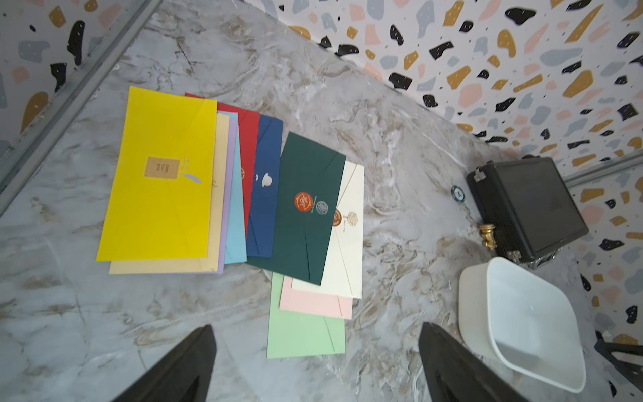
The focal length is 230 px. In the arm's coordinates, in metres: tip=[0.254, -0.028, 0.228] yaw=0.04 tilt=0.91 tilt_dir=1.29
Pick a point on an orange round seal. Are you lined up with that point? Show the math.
Orange round seal: pixel (302, 198)
Spot straight below the gripper: (251, 313)
Gap right in the image ≈ 0.062 m
Gap up in the image ≈ 0.156 m
Image right, in the arm's axes = (cos(yaw), sin(yaw)) = (cos(0.04), sin(0.04)) = (0.999, 0.040)
Image up, in the arm's axes = (-sin(yaw), cos(yaw)) = (-0.040, 0.999)
Move = gap right × image right + gap up × image up = 0.062 × (0.999, 0.040) + 0.156 × (-0.040, 0.999) = (0.056, 0.158) m
Target = tip + move = (0.254, -0.028) + (0.056, 0.158) = (0.310, 0.130) m
Distance to move = √(0.056² + 0.158²) = 0.168 m
Lined up (within 0.02 m)? 0.168 ≥ 0.02, so no
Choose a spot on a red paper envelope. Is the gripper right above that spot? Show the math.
Red paper envelope: pixel (248, 118)
Spot straight below the gripper: (251, 313)
Gap right in the image ≈ -0.034 m
Gap up in the image ≈ 0.275 m
Image right, in the arm's axes = (cos(yaw), sin(yaw)) = (cos(0.04), sin(0.04)) = (0.999, 0.040)
Image up, in the arm's axes = (-sin(yaw), cos(yaw)) = (-0.040, 0.999)
Move = gap right × image right + gap up × image up = -0.034 × (0.999, 0.040) + 0.275 × (-0.040, 0.999) = (-0.045, 0.273) m
Target = tip + move = (0.254, -0.028) + (-0.045, 0.273) = (0.209, 0.245) m
Distance to move = √((-0.045)² + 0.273²) = 0.277 m
Lined up (within 0.02 m)? 0.277 ≥ 0.02, so no
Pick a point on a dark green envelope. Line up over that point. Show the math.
Dark green envelope: pixel (311, 169)
Spot straight below the gripper: (251, 313)
Gap right in the image ≈ 0.077 m
Gap up in the image ≈ 0.209 m
Image right, in the arm's axes = (cos(yaw), sin(yaw)) = (cos(0.04), sin(0.04)) = (0.999, 0.040)
Image up, in the arm's axes = (-sin(yaw), cos(yaw)) = (-0.040, 0.999)
Move = gap right × image right + gap up × image up = 0.077 × (0.999, 0.040) + 0.209 × (-0.040, 0.999) = (0.069, 0.212) m
Target = tip + move = (0.254, -0.028) + (0.069, 0.212) = (0.323, 0.184) m
Distance to move = √(0.069² + 0.212²) = 0.223 m
Lined up before moving (within 0.02 m)? 0.223 ≥ 0.02, so no
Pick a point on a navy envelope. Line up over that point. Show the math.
Navy envelope: pixel (271, 126)
Spot straight below the gripper: (251, 313)
Gap right in the image ≈ 0.004 m
Gap up in the image ≈ 0.270 m
Image right, in the arm's axes = (cos(yaw), sin(yaw)) = (cos(0.04), sin(0.04)) = (0.999, 0.040)
Image up, in the arm's axes = (-sin(yaw), cos(yaw)) = (-0.040, 0.999)
Move = gap right × image right + gap up × image up = 0.004 × (0.999, 0.040) + 0.270 × (-0.040, 0.999) = (-0.007, 0.270) m
Target = tip + move = (0.254, -0.028) + (-0.007, 0.270) = (0.247, 0.242) m
Distance to move = √((-0.007)² + 0.270²) = 0.270 m
Lined up before moving (within 0.02 m)? 0.270 ≥ 0.02, so no
